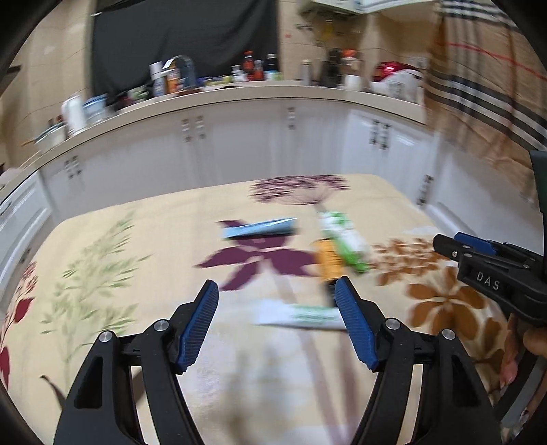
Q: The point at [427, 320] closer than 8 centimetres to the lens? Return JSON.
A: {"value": false}
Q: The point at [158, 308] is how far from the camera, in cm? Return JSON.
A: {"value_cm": 17.2}
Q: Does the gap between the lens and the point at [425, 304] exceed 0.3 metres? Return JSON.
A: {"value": false}
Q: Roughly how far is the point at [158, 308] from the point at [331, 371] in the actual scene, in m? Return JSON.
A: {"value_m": 0.166}
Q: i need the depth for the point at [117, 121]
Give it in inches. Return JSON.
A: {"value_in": 27.1}
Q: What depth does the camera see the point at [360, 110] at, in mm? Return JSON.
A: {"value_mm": 839}
